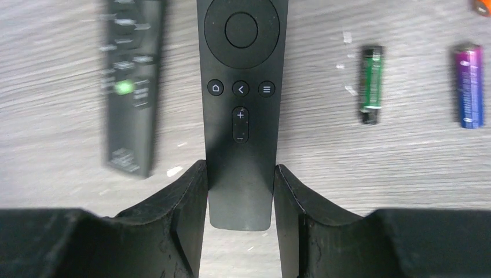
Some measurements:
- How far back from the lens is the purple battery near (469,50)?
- I'd say 4.7 in.
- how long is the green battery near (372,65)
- I'd put the green battery near (372,65) at 1.7 in.
